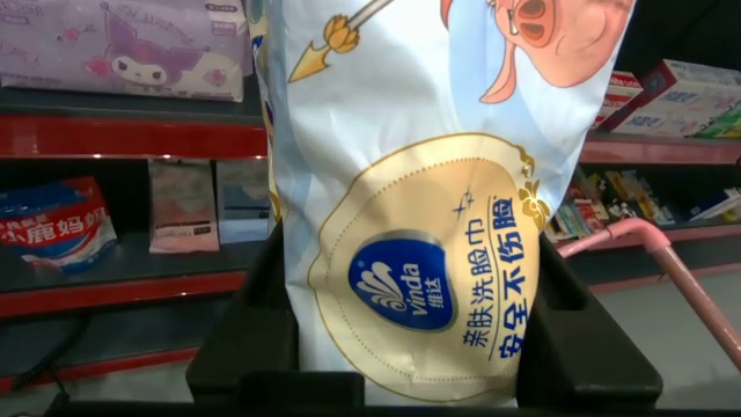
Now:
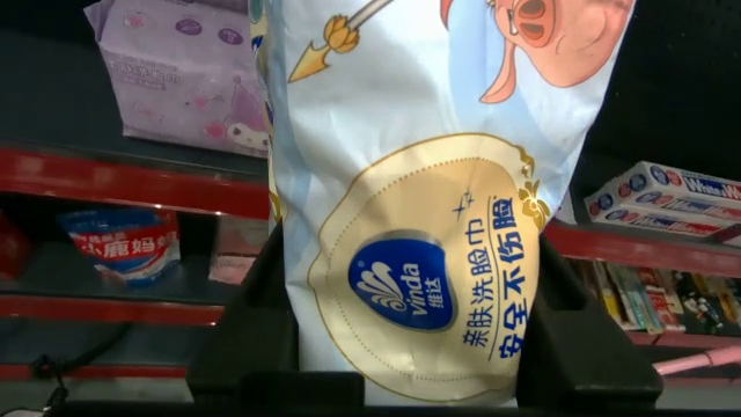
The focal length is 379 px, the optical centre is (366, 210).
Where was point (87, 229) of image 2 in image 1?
[3, 216]
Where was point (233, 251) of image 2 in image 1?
[171, 222]
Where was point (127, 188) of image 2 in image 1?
[19, 139]
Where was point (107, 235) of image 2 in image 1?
[26, 220]
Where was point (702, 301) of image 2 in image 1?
[623, 206]
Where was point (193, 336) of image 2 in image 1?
[153, 322]
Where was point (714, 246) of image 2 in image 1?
[603, 134]
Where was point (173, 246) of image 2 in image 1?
[104, 224]
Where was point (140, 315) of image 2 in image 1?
[85, 299]
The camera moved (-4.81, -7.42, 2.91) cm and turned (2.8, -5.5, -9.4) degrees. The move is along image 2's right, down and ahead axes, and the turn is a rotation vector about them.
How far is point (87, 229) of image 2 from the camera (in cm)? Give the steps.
Same point in image 1: (3, 216)
Lens distortion: small
With the camera's turn undone = (3, 216) rotated by (-2.8, 5.5, 9.4) degrees = (69, 181)
Shift in y = 181 − 229 = -48 px
Pixels from centre = 181 − 210 = -29 px
Depth = (focal length × move down − pixels from centre × move ahead) / shift = (379 × (-7.42) − (-29) × 2.91) / (-48) = (-2812.18 − (-84.39)) / (-48) = -2727.79 / (-48) = 56.8 cm
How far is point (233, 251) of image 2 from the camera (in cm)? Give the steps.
Same point in image 1: (171, 222)
Lens distortion: small
With the camera's turn undone = (171, 222) rotated by (-2.8, 5.5, 9.4) degrees = (214, 212)
Shift in y = 212 − 251 = -39 px
Pixels from centre = 212 − 210 = 2 px
Depth = (focal length × move down − pixels from centre × move ahead) / shift = (379 × (-7.42) − 2 × 2.91) / (-39) = (-2812.18 − 5.82) / (-39) = -2818 / (-39) = 72.3 cm
